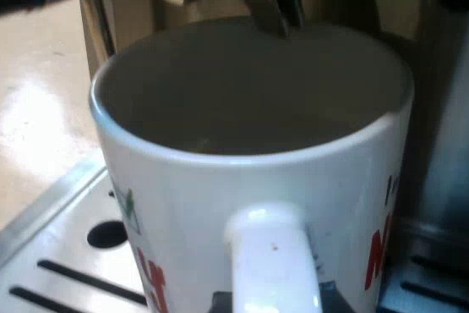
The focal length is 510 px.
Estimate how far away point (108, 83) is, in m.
0.140
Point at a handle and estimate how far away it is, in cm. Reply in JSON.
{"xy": [272, 279], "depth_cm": 9.6}
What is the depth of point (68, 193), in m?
0.248
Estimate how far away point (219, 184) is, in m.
0.110
